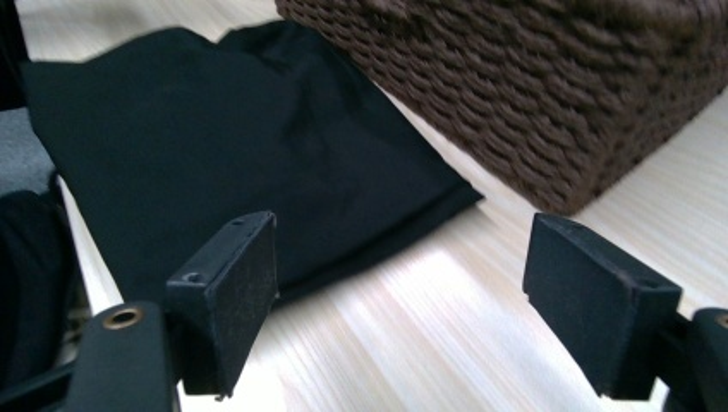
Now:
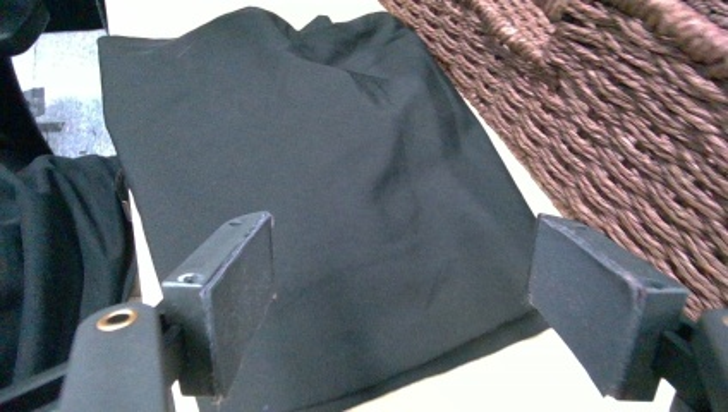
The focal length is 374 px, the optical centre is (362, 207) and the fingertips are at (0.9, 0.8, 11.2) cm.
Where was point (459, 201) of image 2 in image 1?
[363, 139]
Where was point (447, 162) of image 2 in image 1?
[350, 114]
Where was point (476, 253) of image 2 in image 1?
[380, 170]
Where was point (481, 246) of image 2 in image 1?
[384, 165]
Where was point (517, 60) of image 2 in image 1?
[393, 27]
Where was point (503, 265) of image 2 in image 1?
[404, 175]
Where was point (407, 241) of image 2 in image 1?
[319, 168]
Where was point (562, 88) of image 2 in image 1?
[426, 35]
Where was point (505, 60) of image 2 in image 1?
[386, 31]
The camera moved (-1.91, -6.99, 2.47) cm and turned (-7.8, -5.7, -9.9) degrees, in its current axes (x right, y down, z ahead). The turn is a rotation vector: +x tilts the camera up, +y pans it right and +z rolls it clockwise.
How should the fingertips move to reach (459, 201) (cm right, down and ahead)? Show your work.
In image 1: (363, 139)
Lens distortion: small
Corrected for the turn = (363, 139) rotated by (7.8, 5.7, 9.9) degrees = (418, 89)
Disparity in y = 89 - 201 = -112 px
Pixels from centre = 89 - 207 = -118 px
Depth = (focal length * move down - pixels from centre * move ahead) / disparity = (374 * (-6.99) - (-118) * 2.47) / (-112) = (-2614.26 - (-291.46)) / (-112) = -2322.8 / (-112) = 20.7 cm
Right of the camera = (x - centre x) * depth / focal length = (459 - 362) * 20.7 / 374 = 5.4 cm
Down from the camera = (y - centre y) * depth / focal length = (201 - 207) * 20.7 / 374 = -0.3 cm
Offset = (right, down, depth) - fingertips = (5.4, -0.3, 20.7) - (0.9, 0.8, 11.2) = (4.5, -1.1, 9.5) cm
Is that point where the fingertips would close? no
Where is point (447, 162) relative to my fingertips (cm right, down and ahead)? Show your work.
In image 1: (350, 114)
Lens distortion: small
Corrected for the turn = (350, 114) rotated by (7.8, 5.7, 9.9) degrees = (409, 60)
Disparity in y = 60 - 162 = -102 px
Pixels from centre = 60 - 207 = -147 px
Depth = (focal length * move down - pixels from centre * move ahead) / disparity = (374 * (-6.99) - (-147) * 2.47) / (-102) = (-2614.26 - (-363.09)) / (-102) = -2251.17 / (-102) = 22.1 cm
Right of the camera = (x - centre x) * depth / focal length = (447 - 362) * 22.1 / 374 = 5.0 cm
Down from the camera = (y - centre y) * depth / focal length = (162 - 207) * 22.1 / 374 = -2.7 cm
Offset = (right, down, depth) - fingertips = (5.0, -2.7, 22.1) - (0.9, 0.8, 11.2) = (4.1, -3.5, 10.9) cm
Is that point where the fingertips would close? no
